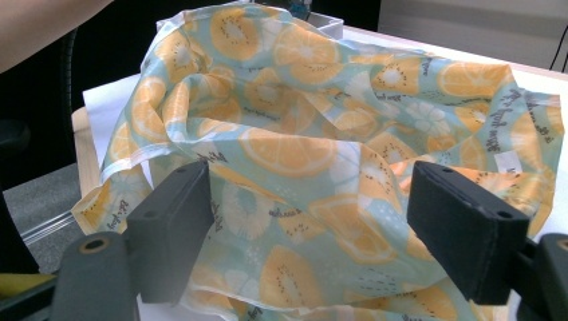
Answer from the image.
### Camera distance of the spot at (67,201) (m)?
1.372 metres.

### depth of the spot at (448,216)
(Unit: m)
0.077 metres.

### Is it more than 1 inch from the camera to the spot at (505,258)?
Yes.

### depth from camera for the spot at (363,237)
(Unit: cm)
13.1 centimetres.

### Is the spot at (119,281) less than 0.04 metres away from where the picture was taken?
No.

